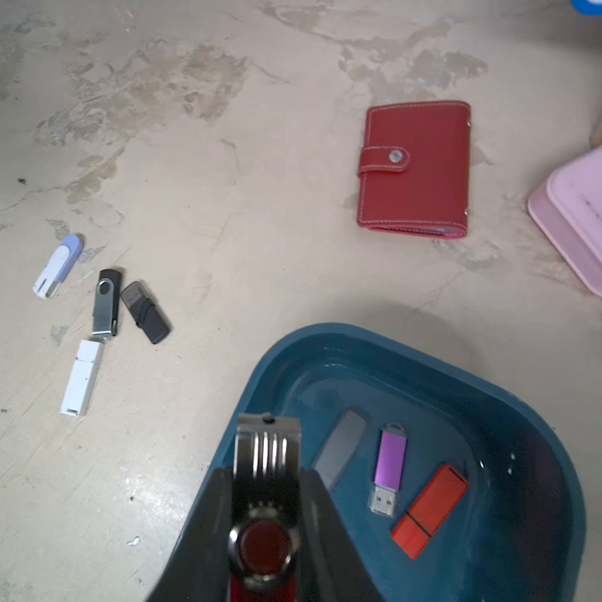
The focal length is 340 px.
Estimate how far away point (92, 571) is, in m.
0.242
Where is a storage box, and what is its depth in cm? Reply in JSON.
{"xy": [465, 397], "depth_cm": 19.1}
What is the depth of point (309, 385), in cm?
24.7
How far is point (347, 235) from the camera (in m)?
0.278
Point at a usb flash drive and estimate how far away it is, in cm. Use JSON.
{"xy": [267, 443], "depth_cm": 8.9}
